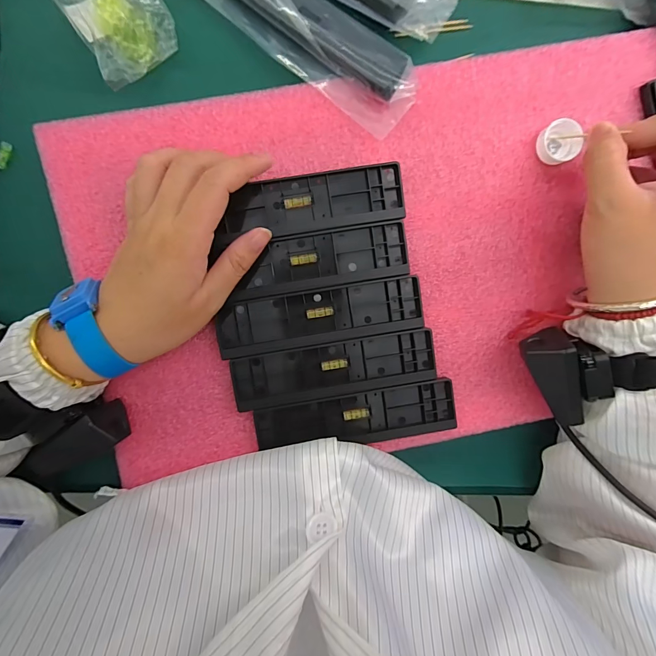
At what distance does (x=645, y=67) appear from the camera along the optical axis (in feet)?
0.933

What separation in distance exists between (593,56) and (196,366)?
0.394 meters

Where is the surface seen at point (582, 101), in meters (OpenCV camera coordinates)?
(0.201, -0.179, 0.284)

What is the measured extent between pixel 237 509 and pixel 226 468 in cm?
2.7

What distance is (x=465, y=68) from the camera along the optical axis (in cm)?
27.2

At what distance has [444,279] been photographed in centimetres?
29.0

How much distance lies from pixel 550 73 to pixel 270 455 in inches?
14.12

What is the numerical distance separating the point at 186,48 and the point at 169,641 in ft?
1.288

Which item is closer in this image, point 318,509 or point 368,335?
point 318,509

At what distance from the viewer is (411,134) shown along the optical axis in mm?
274

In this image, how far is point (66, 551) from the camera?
20.5cm

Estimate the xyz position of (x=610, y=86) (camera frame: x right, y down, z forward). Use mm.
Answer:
(223, -191, 284)

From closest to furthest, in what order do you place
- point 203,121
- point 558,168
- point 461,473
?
1. point 203,121
2. point 558,168
3. point 461,473

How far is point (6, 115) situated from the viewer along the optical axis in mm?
271

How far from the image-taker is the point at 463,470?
377 millimetres

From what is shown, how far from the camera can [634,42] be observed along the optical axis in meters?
0.280

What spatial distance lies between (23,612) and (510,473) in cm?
37.8

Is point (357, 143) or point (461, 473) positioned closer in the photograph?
point (357, 143)

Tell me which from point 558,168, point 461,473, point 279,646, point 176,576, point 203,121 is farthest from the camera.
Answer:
point 461,473

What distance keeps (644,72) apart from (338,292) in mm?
298

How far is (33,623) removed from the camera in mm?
174

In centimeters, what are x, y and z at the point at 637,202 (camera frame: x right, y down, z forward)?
(18.8, -7.7, 22.1)

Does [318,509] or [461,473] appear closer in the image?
[318,509]
